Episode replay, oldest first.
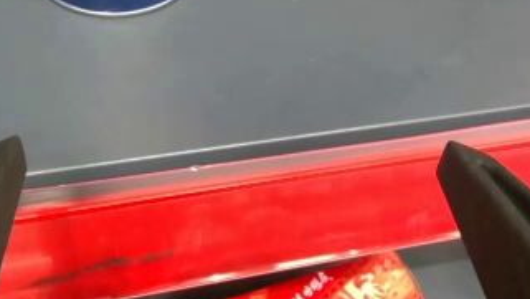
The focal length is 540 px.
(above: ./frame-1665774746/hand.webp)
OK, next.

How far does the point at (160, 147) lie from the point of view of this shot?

approx. 171 mm

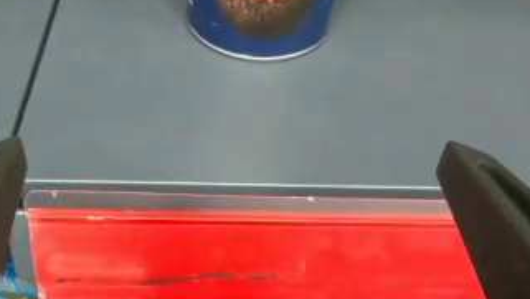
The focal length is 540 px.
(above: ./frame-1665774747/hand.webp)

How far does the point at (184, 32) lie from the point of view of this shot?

approx. 244 mm

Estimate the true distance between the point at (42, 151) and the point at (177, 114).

approx. 53 mm

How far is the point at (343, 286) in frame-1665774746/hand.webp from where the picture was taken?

approx. 460 mm

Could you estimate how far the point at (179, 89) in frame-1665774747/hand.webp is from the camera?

approx. 219 mm

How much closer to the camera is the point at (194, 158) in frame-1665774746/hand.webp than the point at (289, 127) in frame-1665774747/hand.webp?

39 mm

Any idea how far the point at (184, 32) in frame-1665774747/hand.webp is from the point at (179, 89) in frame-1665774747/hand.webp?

approx. 39 mm

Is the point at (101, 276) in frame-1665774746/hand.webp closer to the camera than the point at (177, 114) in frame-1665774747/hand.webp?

yep

